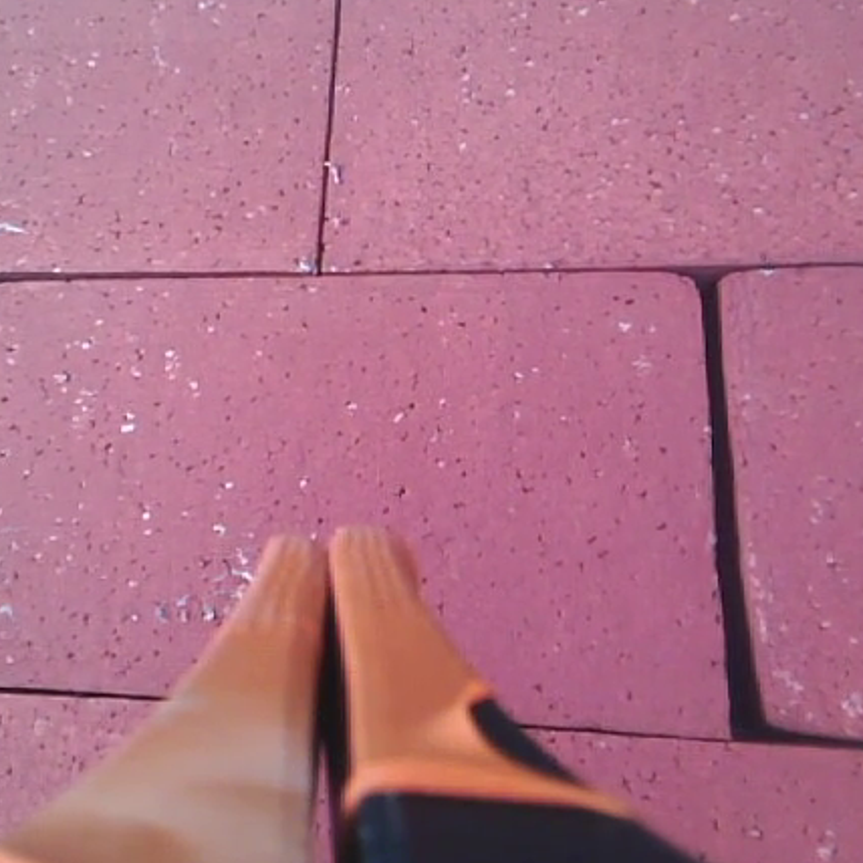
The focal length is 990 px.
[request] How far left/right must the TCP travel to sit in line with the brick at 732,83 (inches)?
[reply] That's 4.5 in right.
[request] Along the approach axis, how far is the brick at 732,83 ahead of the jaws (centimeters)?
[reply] 19.0 cm along the approach axis.
